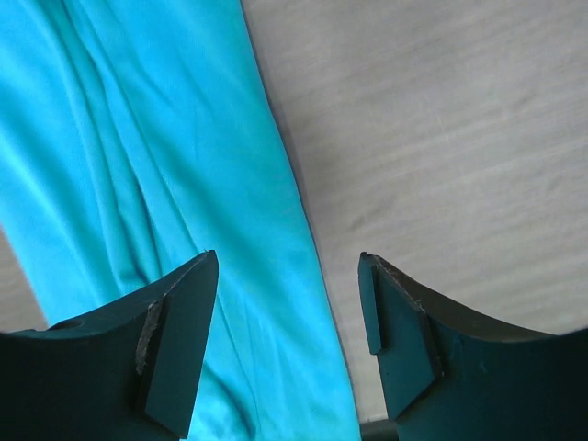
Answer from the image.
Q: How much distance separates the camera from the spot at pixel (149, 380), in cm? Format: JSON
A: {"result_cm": 8.2}
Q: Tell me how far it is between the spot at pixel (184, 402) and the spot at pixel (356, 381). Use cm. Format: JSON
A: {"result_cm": 17.8}
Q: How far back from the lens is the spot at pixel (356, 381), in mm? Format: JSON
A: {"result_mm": 255}
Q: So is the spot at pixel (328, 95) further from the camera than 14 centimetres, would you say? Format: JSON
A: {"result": true}
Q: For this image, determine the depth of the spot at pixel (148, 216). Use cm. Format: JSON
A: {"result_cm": 23.4}
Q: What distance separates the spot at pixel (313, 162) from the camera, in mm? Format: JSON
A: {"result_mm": 215}
